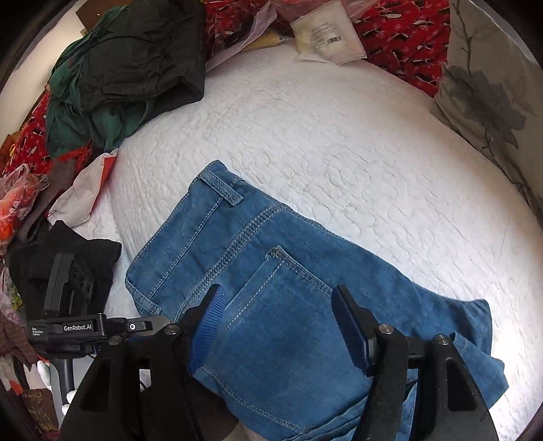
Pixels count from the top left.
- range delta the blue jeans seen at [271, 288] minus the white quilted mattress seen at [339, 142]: -60 millimeters
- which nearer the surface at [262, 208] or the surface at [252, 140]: the surface at [262, 208]
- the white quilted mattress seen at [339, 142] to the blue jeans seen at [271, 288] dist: 190 millimeters
